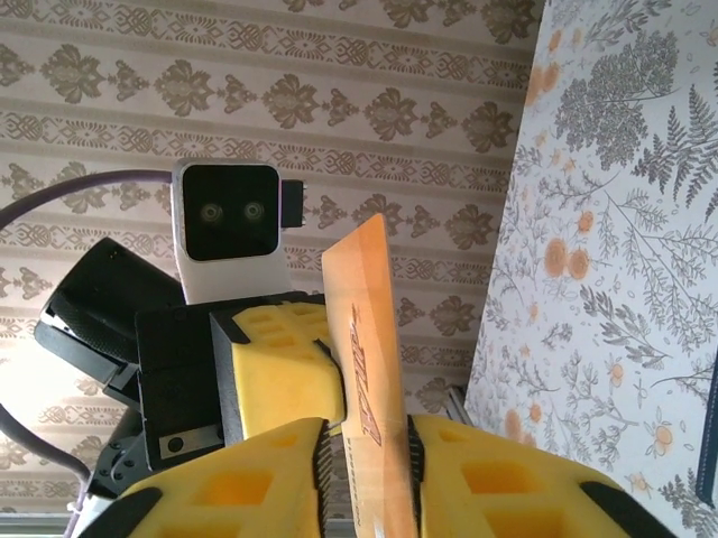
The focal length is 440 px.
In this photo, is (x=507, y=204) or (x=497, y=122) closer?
(x=507, y=204)

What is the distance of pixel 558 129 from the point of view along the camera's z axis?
1.494 ft

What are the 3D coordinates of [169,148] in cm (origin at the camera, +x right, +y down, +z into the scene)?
(-25.3, -15.8, 57.3)

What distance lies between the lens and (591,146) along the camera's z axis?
396mm

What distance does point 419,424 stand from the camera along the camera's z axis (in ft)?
0.276

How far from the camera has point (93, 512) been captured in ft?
0.919

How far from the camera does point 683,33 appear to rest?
0.303 m

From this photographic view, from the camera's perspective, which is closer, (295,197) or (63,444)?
(295,197)

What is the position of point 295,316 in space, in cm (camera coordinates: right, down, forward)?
(-2.5, 1.8, 16.6)

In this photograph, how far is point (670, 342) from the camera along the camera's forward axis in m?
0.292

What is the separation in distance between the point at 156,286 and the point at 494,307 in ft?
1.454

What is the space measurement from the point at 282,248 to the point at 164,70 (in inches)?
18.39

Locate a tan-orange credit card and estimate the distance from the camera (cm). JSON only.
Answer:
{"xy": [365, 348], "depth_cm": 10.1}

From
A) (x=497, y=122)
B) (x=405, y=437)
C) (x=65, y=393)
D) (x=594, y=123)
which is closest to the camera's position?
(x=405, y=437)

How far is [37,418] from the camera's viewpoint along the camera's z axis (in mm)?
663

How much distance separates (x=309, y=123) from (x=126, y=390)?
1.399ft

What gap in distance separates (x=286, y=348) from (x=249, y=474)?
68mm

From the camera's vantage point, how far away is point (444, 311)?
2.224 feet
